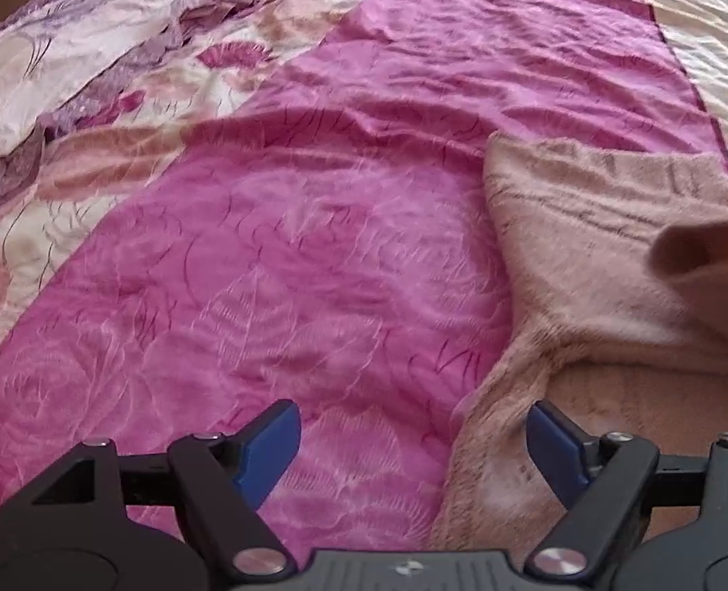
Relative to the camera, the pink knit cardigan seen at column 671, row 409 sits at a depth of 181 mm.
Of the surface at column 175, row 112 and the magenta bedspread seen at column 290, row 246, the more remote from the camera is the surface at column 175, row 112.
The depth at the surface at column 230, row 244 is 280 mm.
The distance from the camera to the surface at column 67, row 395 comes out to 207 mm.
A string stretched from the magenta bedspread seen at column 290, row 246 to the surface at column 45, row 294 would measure 149 mm.
